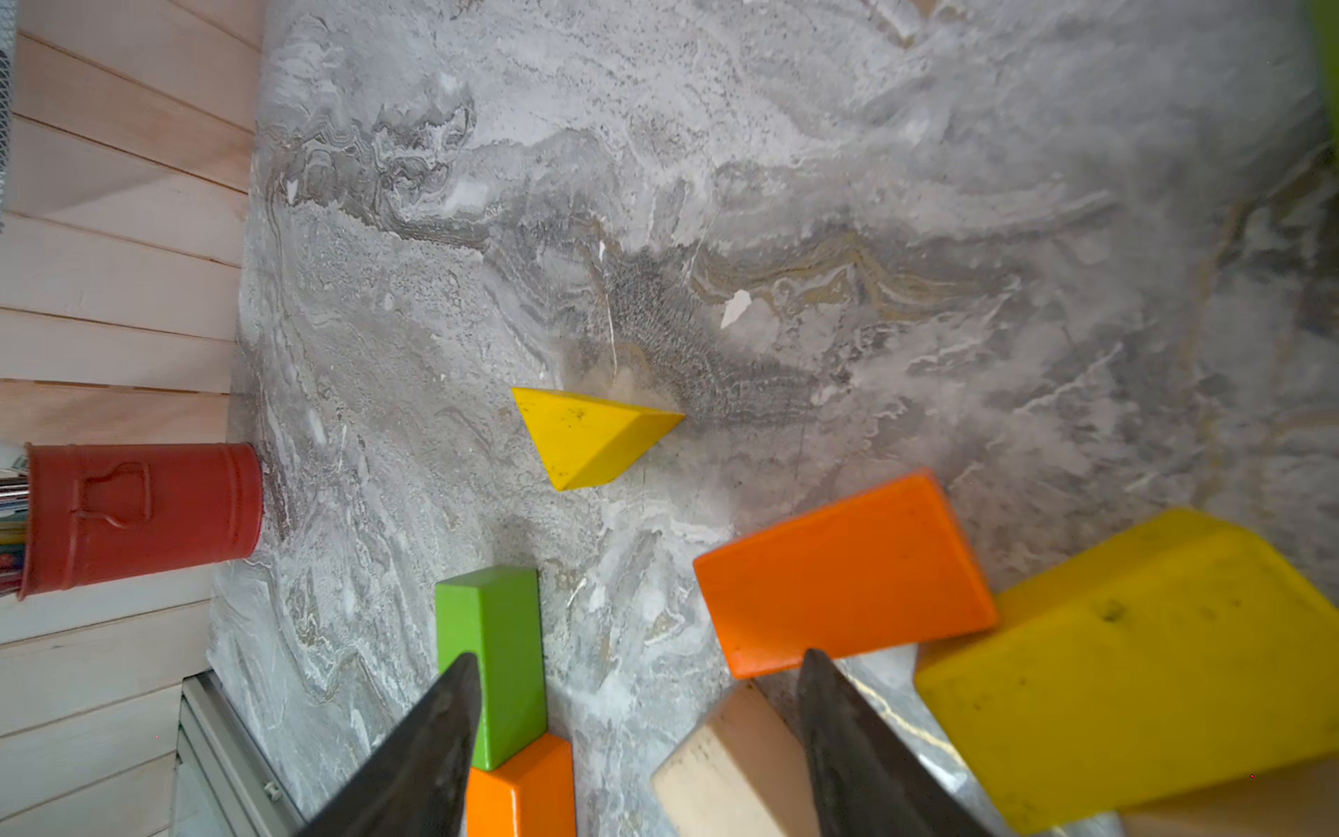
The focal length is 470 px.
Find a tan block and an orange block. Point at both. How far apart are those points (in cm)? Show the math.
Tan block: at (724, 768), depth ≈ 11.9 cm
Orange block: at (845, 572), depth ≈ 10.3 cm
Difference across the image ≈ 5.7 cm
Depth difference = 11.9 − 10.3 = 1.6 cm
Distance = √(difference across the image² + depth difference²) = √(5.7² + 1.6²) = 5.9 cm
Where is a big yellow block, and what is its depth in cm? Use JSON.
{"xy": [1131, 666], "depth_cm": 8.0}
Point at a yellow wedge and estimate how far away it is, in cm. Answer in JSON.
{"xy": [591, 435], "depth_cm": 14.5}
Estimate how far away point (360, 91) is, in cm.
30.2
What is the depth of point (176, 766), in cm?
48.1
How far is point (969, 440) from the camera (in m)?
0.115
